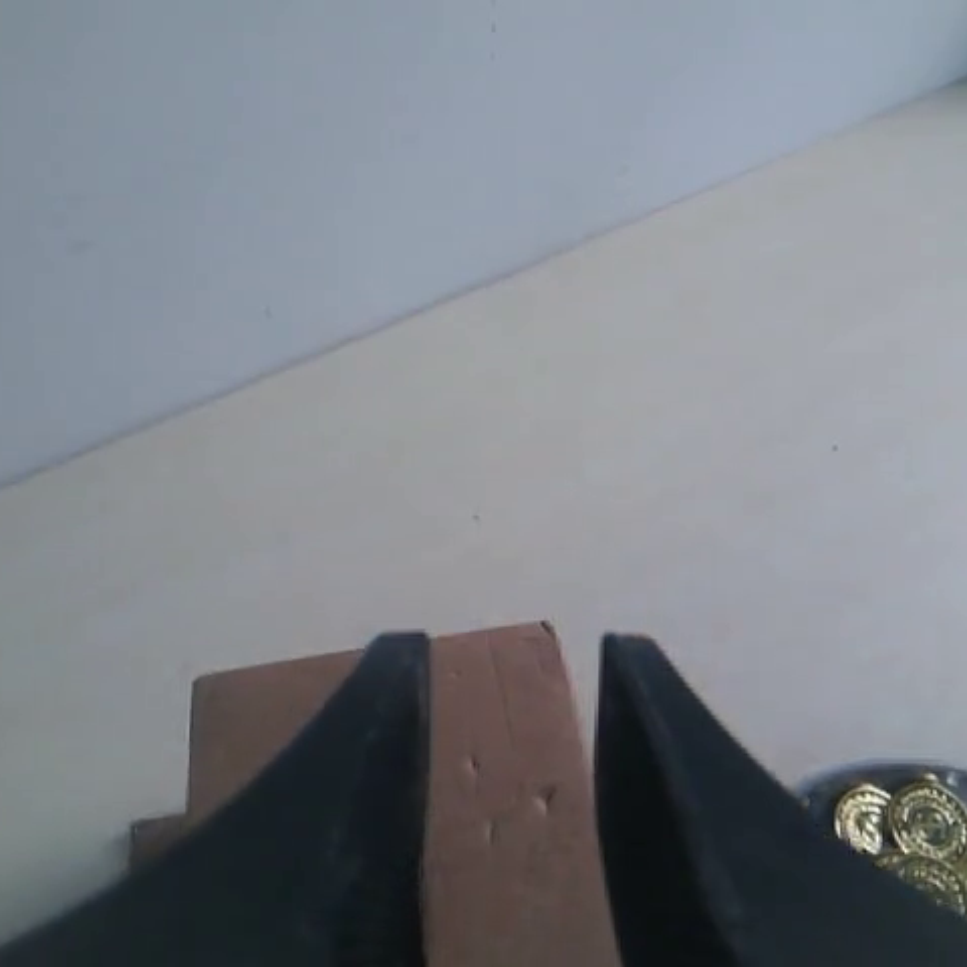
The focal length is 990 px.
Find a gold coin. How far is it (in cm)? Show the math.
Location: (861, 810)
Edge pixels: (834, 814), (886, 821)
Size in the image = sqrt((886 - 834)**2 + (821 - 814)**2) = 52 px
Actual size ~ 2.1 cm
Depth = focal length * actual size / size in the image = 990 * 2.1 / 52 = 40.0 cm
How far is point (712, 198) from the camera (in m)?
0.720
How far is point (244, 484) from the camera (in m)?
0.561
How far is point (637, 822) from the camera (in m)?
0.093
